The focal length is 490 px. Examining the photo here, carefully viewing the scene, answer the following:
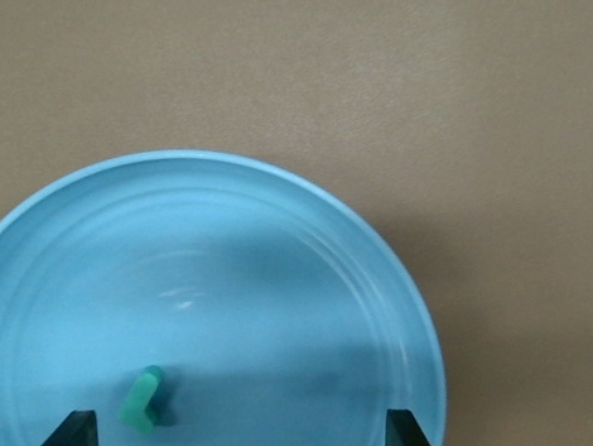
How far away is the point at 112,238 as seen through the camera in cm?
19.0

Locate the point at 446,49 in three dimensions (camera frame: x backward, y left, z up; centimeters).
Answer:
(-19.7, -5.9, 6.8)

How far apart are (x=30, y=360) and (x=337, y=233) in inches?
5.32

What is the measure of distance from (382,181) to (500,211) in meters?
0.050

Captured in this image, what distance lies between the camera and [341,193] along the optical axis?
7.95 inches

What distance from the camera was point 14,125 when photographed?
193mm

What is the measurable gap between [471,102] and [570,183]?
2.09 inches

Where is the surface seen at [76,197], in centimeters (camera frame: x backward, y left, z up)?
(-17.8, 8.2, 0.9)

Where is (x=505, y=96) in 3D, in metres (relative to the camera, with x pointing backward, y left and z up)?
(-0.200, -0.083, 0.050)

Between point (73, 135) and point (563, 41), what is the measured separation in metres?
0.199

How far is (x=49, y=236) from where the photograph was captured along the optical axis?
18.3cm

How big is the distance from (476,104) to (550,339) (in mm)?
104

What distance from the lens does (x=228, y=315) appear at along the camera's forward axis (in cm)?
19.7

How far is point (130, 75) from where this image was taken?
0.193 meters

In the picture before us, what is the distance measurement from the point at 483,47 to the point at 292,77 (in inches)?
3.02

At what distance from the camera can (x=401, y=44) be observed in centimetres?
19.6

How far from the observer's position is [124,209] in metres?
0.187

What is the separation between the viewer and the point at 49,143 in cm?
19.4
